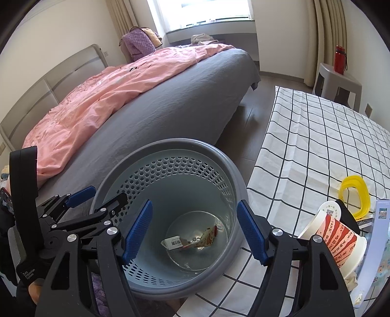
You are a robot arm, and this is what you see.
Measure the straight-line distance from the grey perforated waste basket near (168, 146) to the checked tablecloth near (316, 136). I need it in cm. About 31.0 centimetres.
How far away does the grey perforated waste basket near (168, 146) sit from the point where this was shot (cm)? About 28.1 centimetres.
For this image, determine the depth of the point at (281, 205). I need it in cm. About 17.4 centimetres.
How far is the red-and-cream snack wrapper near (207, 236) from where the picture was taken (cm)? About 34.7 centimetres.
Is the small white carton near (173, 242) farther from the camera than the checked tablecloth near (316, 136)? Yes.
